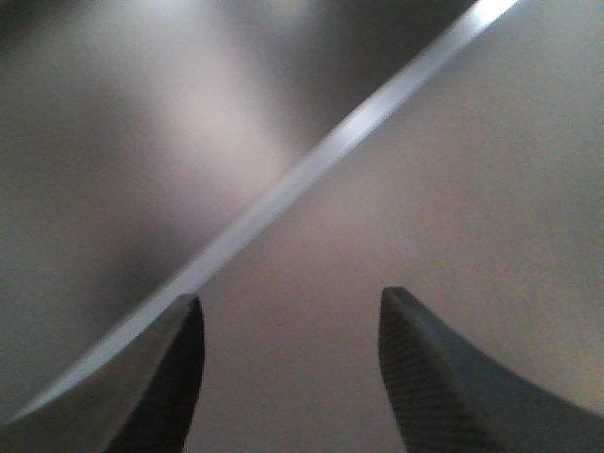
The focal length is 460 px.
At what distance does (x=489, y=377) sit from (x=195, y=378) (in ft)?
0.214

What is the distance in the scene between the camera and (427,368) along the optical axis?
3.42 inches

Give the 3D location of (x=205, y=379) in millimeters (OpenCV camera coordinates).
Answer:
(-87, 179, 481)

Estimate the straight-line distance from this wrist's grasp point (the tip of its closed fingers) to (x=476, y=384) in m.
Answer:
0.055

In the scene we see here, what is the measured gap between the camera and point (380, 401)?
1.197 ft

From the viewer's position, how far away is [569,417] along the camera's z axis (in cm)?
6.3

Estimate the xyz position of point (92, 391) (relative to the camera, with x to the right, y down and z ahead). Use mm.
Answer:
(-32, 30, 75)

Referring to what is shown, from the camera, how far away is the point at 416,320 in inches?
3.83

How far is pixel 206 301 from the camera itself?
1.316 ft

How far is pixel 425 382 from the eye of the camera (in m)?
0.088

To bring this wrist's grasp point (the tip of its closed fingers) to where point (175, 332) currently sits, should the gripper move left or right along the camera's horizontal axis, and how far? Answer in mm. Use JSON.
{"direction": "left", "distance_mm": 24}

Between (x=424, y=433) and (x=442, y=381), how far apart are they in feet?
0.057

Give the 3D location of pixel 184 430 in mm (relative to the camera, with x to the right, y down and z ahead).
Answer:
(-23, 49, 102)

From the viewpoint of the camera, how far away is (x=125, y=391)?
0.242 ft

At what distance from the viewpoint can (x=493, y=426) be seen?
62 millimetres

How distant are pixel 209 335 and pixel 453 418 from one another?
42.2 cm

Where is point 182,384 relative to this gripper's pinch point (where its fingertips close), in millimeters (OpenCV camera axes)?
(-23, 8, -22)

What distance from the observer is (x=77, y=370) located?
16.90 inches

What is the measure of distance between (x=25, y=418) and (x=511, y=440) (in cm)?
6.5

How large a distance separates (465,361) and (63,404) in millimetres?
66

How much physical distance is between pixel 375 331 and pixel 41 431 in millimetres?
343
